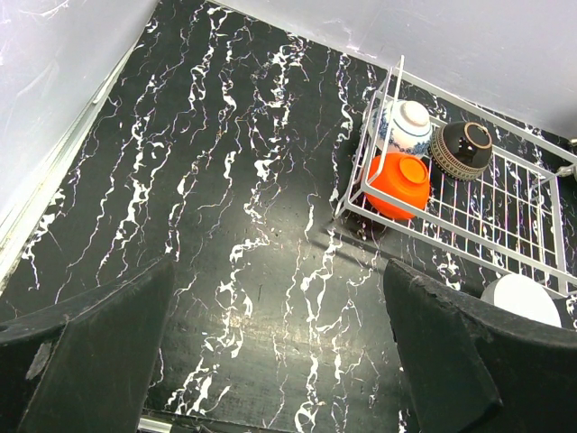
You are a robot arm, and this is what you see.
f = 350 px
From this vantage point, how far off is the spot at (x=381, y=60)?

76.1 centimetres

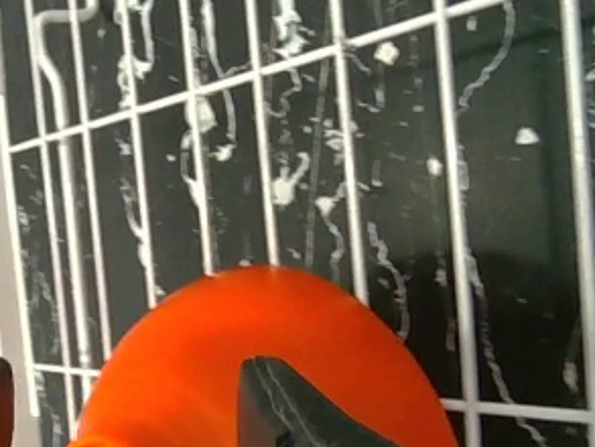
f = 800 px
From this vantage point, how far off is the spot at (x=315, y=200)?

26.0 centimetres

